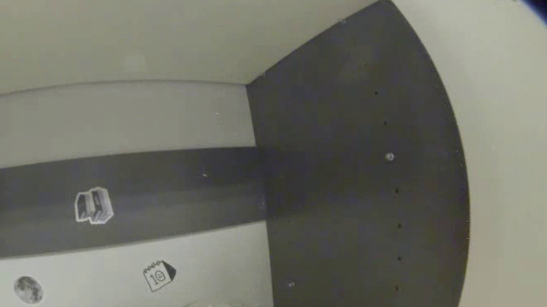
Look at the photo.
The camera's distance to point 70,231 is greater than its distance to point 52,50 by 1.4in.
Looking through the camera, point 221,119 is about 14.7in away.
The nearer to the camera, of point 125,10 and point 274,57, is point 125,10.
